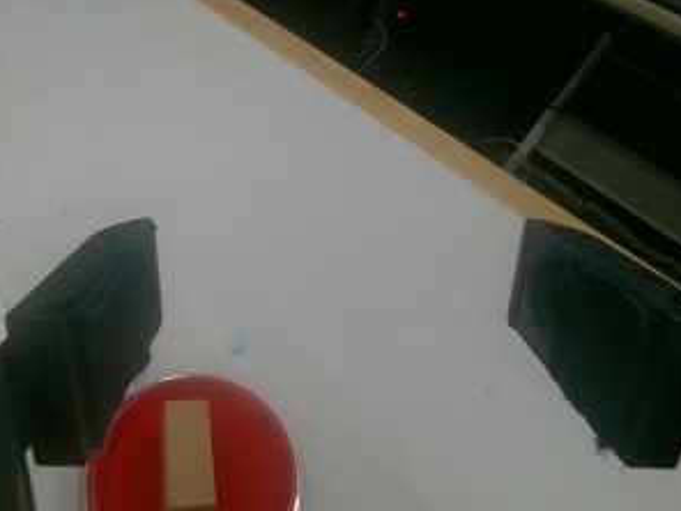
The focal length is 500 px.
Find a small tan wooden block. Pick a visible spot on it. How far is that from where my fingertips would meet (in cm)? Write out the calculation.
Where the fingertips would meet: pixel (335, 263), depth ≈ 11.2 cm
Small tan wooden block: pixel (187, 433), depth ≈ 16.6 cm
Ahead = object depth - fingertip depth = 16.6 - 11.2 = 5.4 cm
Right of the fingertips ≈ -4.5 cm
Down from the fingertips ≈ 6.0 cm
Straight-line distance = √(ahead² + right² + down²) = √(5.4² + (-4.5)² + 6.0²) = 9.2 cm
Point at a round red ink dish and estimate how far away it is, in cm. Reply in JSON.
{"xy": [258, 482], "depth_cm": 18.6}
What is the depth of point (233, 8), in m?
0.56
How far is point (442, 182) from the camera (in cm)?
40.7
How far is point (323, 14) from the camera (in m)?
1.91
